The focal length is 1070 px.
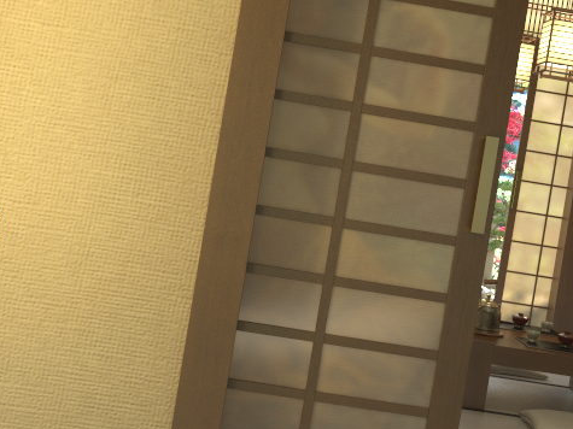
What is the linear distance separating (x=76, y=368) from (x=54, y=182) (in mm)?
547

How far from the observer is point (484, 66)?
329cm

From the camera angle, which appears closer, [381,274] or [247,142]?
[247,142]

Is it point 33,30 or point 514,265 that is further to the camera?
point 514,265

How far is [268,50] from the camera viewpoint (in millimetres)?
3090

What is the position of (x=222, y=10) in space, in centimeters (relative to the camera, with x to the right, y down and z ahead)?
(-19, -60, 313)

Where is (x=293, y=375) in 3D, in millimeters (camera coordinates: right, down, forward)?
(23, 495, 3334)

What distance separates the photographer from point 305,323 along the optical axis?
3325mm

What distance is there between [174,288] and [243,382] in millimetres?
388

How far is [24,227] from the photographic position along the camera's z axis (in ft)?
10.3

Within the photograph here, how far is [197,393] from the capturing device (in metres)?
3.15

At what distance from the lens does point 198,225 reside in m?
3.17

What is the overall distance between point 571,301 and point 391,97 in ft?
18.7

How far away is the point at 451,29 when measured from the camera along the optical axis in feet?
10.8

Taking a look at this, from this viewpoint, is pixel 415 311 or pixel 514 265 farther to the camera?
pixel 514 265

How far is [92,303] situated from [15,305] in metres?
0.22

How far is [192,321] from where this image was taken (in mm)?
3133

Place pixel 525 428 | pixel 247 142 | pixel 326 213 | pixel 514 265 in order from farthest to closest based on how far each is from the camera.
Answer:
1. pixel 514 265
2. pixel 525 428
3. pixel 326 213
4. pixel 247 142

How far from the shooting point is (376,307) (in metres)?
3.33

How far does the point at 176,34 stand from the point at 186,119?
0.25 m

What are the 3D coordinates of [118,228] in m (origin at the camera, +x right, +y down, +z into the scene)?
(-0.49, 0.04, 3.16)

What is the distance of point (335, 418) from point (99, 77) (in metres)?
1.27

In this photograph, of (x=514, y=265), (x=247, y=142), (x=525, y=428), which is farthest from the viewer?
(x=514, y=265)
